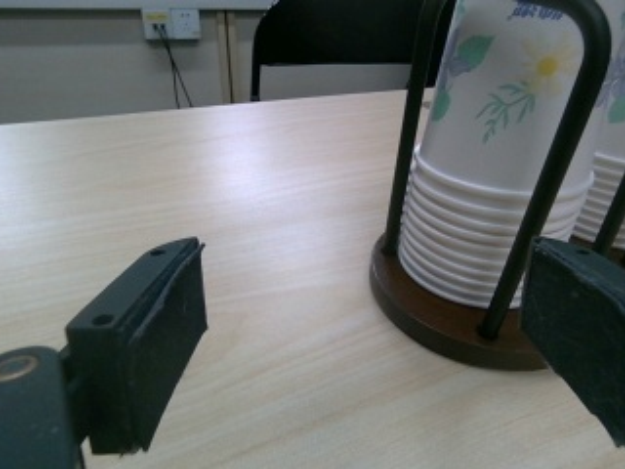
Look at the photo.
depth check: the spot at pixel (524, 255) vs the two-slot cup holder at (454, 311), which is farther The farther one is the two-slot cup holder at (454, 311).
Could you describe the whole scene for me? A light wood-grain table fills most of the view, with stacks of upside-down white paper cups in a dark holder on the right. Two dark gripper fingers reach in from the lower left and right edges. Behind the table are a black chair and a pale wall with an outlet that has cables plugged in.
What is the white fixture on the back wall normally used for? It is a power outlet, used to supply electricity to plugged-in devices.
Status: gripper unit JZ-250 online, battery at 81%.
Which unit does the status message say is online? JZ-250
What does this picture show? It shows a gripper's dark fingers over a light wooden table, near a holder with stacked floral paper cups.
